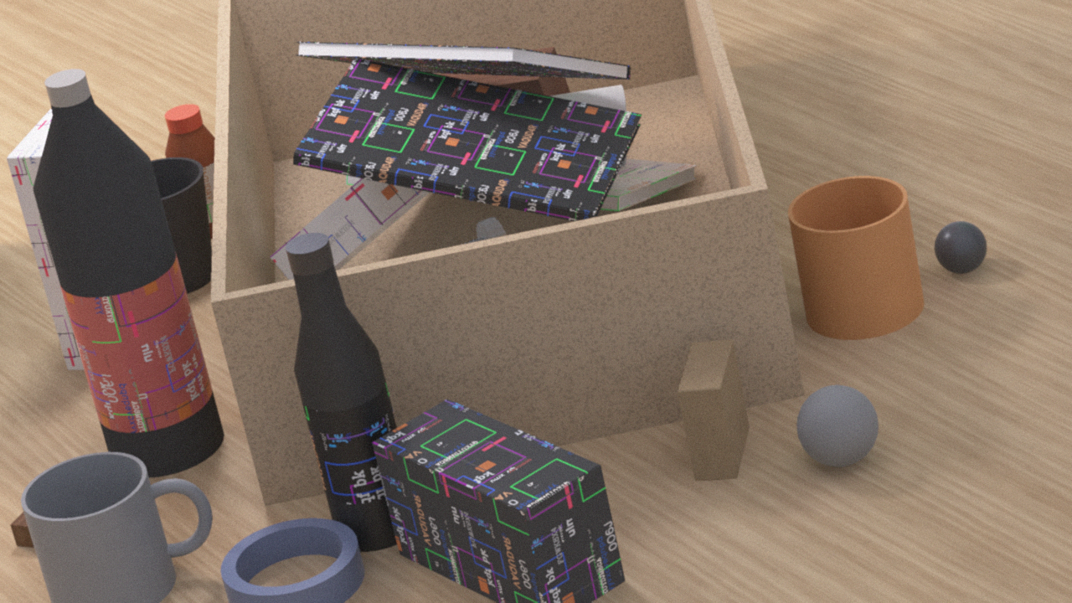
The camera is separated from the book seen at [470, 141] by 9 ft.
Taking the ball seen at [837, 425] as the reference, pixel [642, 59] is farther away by 2 ft.
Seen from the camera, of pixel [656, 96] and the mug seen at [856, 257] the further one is pixel [656, 96].
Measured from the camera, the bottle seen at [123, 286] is 8 ft away.
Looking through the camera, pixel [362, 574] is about 8 ft away.
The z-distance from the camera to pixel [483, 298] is 8 ft.
